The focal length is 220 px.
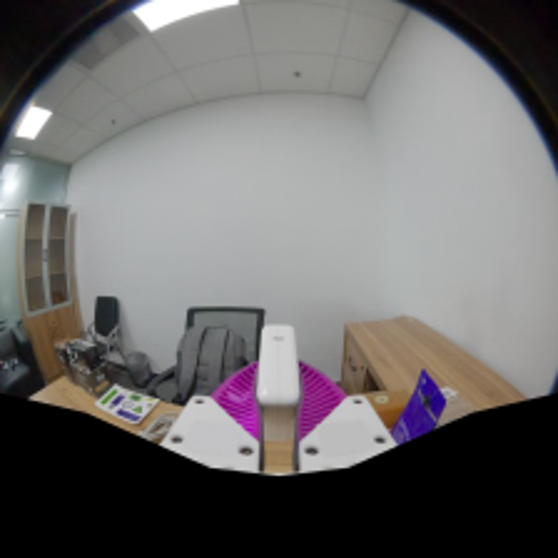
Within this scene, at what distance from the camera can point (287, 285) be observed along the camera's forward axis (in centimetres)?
153.8

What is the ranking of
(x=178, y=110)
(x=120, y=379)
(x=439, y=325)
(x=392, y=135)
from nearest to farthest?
(x=439, y=325) < (x=392, y=135) < (x=178, y=110) < (x=120, y=379)

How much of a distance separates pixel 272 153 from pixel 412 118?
104.7 centimetres

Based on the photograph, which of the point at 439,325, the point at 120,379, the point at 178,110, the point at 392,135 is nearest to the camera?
the point at 439,325

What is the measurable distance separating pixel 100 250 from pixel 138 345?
976mm

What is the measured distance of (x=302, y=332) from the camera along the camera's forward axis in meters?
1.564

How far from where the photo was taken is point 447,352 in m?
0.650

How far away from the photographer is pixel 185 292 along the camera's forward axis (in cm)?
155.8

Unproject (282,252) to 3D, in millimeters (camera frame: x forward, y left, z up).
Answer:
(1516, -24, 178)

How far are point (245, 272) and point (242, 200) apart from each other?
52.1 cm

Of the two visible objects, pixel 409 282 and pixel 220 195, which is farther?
pixel 220 195

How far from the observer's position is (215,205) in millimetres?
1486

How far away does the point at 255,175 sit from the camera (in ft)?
4.785

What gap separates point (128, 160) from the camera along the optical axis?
145.0 centimetres

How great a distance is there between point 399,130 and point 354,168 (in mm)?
495

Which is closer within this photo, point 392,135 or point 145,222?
point 392,135

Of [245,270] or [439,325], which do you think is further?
[245,270]

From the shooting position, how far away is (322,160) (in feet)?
4.711

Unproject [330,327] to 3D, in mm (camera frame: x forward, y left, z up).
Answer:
(1557, -375, -364)

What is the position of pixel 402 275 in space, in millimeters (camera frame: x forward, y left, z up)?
(1290, -819, 20)

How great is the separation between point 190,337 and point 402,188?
1.522 metres

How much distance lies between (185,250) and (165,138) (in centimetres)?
108.3

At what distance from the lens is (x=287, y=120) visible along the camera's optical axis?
1.401m
